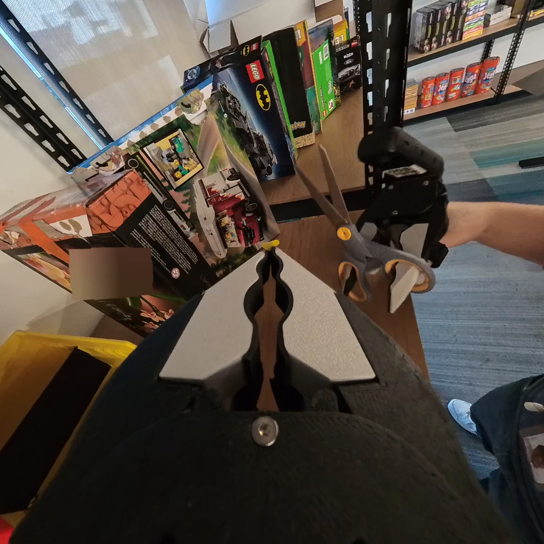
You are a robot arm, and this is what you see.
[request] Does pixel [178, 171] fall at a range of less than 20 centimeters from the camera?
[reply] No
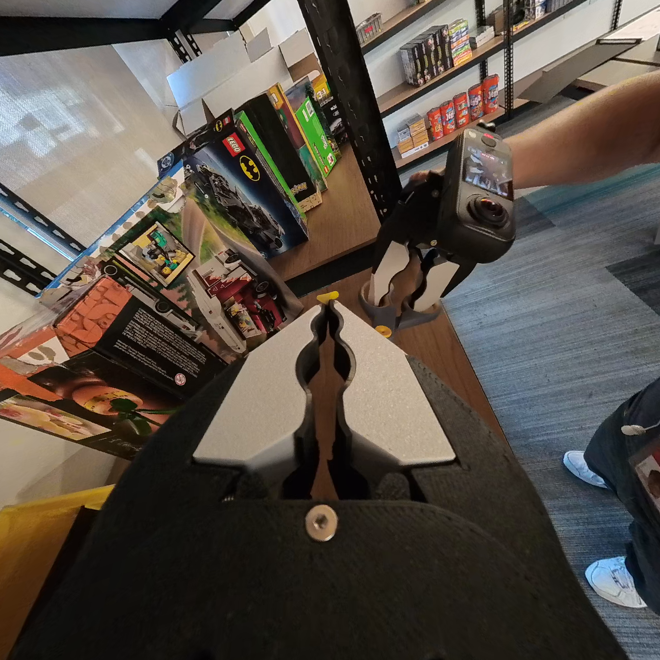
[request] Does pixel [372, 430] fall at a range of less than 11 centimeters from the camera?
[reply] Yes
